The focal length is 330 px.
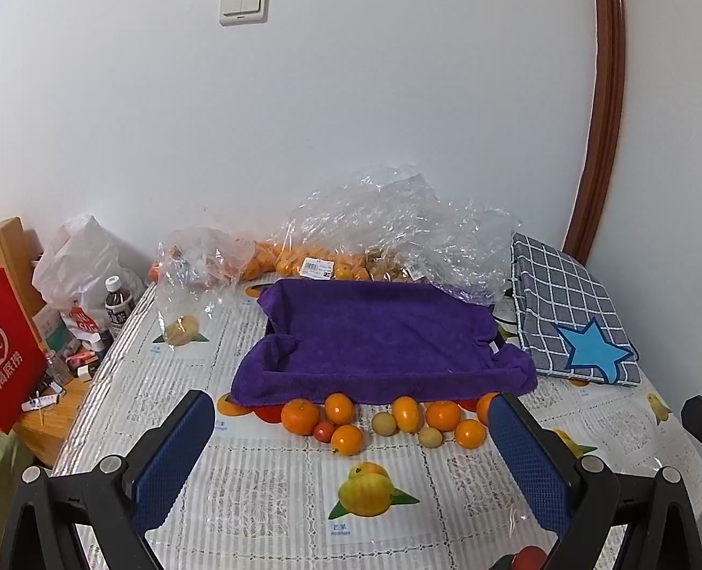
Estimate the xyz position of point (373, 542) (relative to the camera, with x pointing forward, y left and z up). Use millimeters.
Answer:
(228, -20, -228)

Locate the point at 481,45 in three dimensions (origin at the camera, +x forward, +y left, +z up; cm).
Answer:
(50.3, -26.2, 49.0)

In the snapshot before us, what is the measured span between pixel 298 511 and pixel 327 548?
0.149 ft

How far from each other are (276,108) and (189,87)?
0.185 meters

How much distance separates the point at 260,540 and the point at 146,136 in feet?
2.320

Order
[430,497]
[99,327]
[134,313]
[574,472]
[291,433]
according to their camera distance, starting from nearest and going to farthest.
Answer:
[574,472] → [430,497] → [291,433] → [134,313] → [99,327]

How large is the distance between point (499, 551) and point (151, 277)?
666mm

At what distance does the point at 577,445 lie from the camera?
0.310m

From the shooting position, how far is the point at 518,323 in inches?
19.49

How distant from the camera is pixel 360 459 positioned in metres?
0.309

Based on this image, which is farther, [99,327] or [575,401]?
[99,327]

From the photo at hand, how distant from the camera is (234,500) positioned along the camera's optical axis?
25.0 centimetres

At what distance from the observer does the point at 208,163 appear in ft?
1.926

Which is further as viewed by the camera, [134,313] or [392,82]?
[392,82]

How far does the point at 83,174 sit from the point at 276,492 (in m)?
0.762

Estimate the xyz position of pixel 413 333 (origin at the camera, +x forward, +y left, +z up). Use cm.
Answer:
(48.6, -9.4, -7.3)

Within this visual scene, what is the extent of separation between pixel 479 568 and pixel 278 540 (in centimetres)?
18.6

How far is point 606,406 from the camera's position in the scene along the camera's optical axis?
358mm

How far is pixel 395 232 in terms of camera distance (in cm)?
61.2

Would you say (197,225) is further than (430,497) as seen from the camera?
Yes

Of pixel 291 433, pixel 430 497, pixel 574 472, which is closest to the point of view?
pixel 574 472

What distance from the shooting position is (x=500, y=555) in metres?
0.207

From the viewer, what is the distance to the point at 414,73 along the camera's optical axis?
0.536 meters
